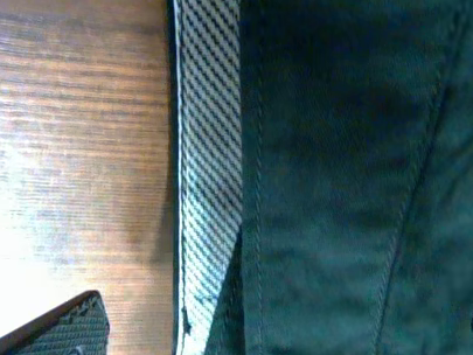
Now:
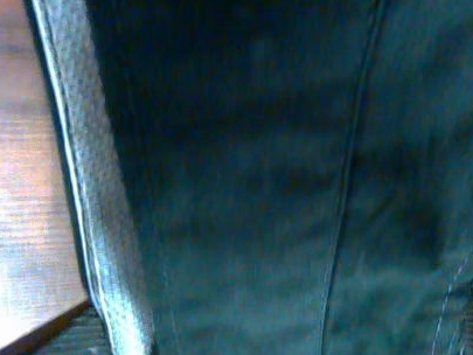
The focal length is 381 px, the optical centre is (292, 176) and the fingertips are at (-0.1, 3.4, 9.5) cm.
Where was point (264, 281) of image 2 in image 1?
[345, 208]
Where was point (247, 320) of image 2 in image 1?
[322, 249]
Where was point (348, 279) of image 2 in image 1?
[422, 221]
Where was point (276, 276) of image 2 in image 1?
[356, 204]
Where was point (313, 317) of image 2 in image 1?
[383, 256]
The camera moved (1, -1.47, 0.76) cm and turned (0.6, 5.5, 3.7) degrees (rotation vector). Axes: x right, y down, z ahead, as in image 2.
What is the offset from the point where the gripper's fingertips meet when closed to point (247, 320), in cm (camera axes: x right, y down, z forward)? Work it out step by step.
In image 1: (322, 249)
Lens distortion: small
With the camera's turn undone = (322, 249) rotated by (-0.6, -5.5, -3.7) degrees = (290, 252)
Parallax in y = 252 − 320 = -68 px
Pixels from centre = 252 − 176 = 76 px
Depth = (focal length × move down − pixels from centre × move ahead) ÷ parallax = (381 × (-1.47) − 76 × 0.76) ÷ (-68) = (-560.07 − 57.76) ÷ (-68) = -617.83 ÷ (-68) = 9.1 cm
Right of the camera = (x − centre x) × depth ÷ focal length = (247 − 292) × 9.1 ÷ 381 = -1.1 cm
Down from the camera = (y − centre y) × depth ÷ focal length = (320 − 176) × 9.1 ÷ 381 = 3.4 cm
Offset = (right, down, depth) − fingertips = (-1.1, 3.4, 9.1) − (-0.1, 3.4, 9.5) = (-1.0, 0.0, -0.4) cm
Between the fingers? yes
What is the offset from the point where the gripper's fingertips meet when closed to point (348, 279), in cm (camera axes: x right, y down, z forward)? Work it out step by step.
In image 1: (422, 221)
Lens distortion: small
With the camera's turn undone = (422, 221) rotated by (-0.6, -5.5, -3.7) degrees = (385, 217)
Parallax in y = 217 − 279 = -62 px
Pixels from centre = 217 − 176 = 41 px
Depth = (focal length × move down − pixels from centre × move ahead) ÷ parallax = (381 × (-1.47) − 41 × 0.76) ÷ (-62) = (-560.07 − 31.16) ÷ (-62) = -591.23 ÷ (-62) = 9.5 cm
Right of the camera = (x − centre x) × depth ÷ focal length = (348 − 292) × 9.5 ÷ 381 = 1.4 cm
Down from the camera = (y − centre y) × depth ÷ focal length = (279 − 176) × 9.5 ÷ 381 = 2.6 cm
Offset = (right, down, depth) − fingertips = (1.4, 2.6, 9.5) − (-0.1, 3.4, 9.5) = (1.5, -0.8, 0.0) cm
Between the fingers? yes
